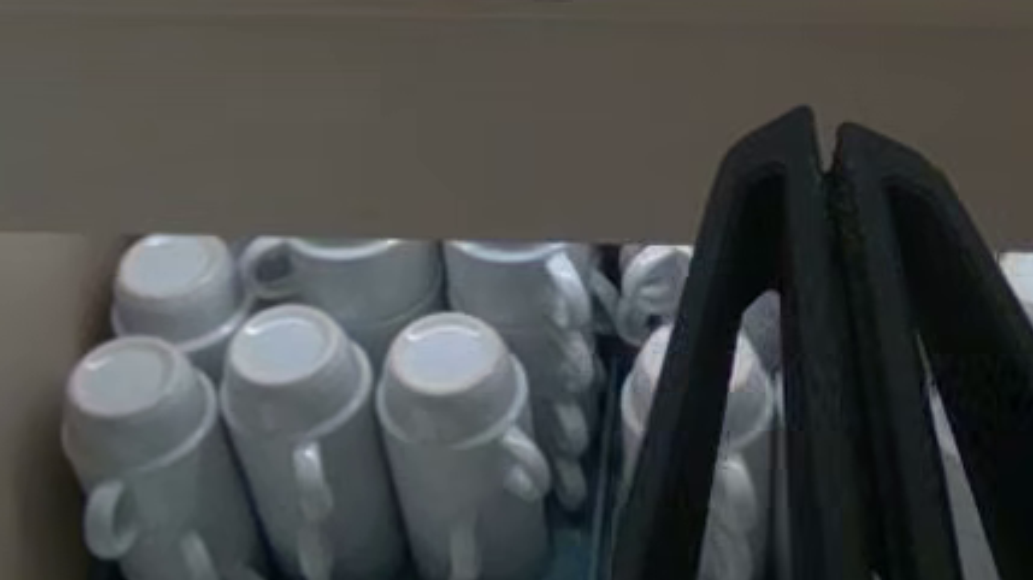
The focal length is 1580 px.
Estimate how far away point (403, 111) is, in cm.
44.8
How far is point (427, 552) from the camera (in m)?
0.81
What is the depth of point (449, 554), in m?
0.80
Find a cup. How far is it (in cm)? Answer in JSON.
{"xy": [297, 407], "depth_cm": 75.5}
